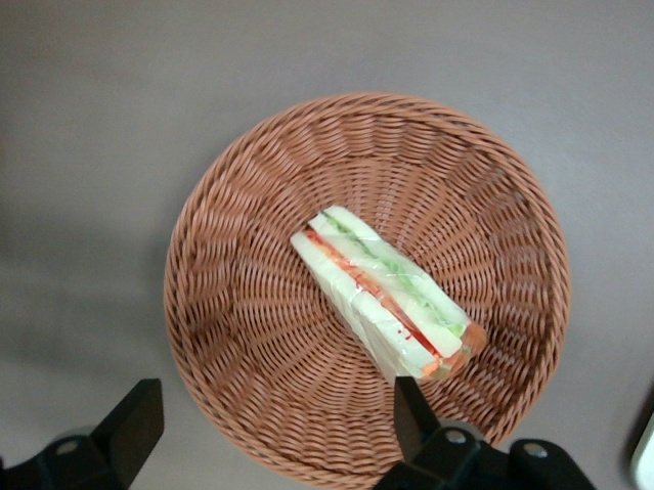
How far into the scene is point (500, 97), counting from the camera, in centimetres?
32.2 centimetres

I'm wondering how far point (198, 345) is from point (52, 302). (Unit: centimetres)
14.6 centimetres

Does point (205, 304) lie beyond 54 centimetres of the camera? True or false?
False

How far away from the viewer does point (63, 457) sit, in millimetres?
97 millimetres

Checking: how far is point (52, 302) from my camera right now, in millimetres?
337 millimetres

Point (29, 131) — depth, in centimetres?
32.2 centimetres

